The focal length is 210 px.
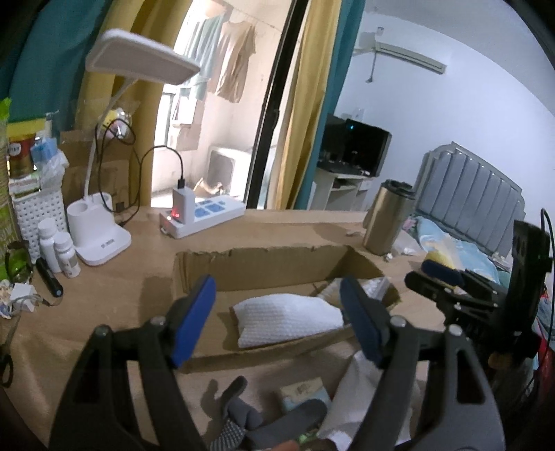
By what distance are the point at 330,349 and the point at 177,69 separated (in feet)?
1.253

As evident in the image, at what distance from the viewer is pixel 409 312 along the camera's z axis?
29.4 cm

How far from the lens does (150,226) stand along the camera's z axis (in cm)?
36.4

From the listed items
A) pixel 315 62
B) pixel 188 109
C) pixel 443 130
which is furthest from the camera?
pixel 188 109

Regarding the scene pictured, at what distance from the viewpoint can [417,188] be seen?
1.771 m

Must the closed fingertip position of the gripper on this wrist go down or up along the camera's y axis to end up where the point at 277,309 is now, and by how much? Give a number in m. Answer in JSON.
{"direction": "down", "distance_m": 0.049}

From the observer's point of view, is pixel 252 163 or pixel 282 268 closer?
pixel 282 268

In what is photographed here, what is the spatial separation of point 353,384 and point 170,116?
2.531m

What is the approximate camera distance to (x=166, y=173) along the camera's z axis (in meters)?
2.148

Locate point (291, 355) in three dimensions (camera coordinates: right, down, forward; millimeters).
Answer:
(16, 140, 195)

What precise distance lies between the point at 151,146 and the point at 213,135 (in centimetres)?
198.0

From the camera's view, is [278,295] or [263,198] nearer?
[278,295]

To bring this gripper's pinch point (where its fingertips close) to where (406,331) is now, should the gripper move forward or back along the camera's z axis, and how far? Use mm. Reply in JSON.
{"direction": "back", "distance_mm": 68}

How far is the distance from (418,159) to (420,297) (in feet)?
6.414

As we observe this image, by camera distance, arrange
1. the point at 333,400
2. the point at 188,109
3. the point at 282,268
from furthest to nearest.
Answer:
the point at 188,109
the point at 282,268
the point at 333,400

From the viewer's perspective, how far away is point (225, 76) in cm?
133.7

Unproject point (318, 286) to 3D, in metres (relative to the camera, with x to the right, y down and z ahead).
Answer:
(0.066, 0.097, 0.319)

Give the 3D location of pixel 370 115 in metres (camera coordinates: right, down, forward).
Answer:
(0.966, -1.117, 1.816)

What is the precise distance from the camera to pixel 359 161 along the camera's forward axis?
175.6 cm

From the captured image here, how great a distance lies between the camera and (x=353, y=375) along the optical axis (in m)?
0.178

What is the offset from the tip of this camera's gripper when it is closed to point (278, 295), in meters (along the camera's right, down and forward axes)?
(0.003, 0.039, 0.082)

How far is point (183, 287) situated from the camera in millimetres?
235

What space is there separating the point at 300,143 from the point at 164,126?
175.8 centimetres

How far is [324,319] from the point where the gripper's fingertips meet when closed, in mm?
92

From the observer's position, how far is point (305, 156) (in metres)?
1.086

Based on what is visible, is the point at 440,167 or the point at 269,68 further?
the point at 440,167

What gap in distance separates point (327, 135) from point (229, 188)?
1.290 metres
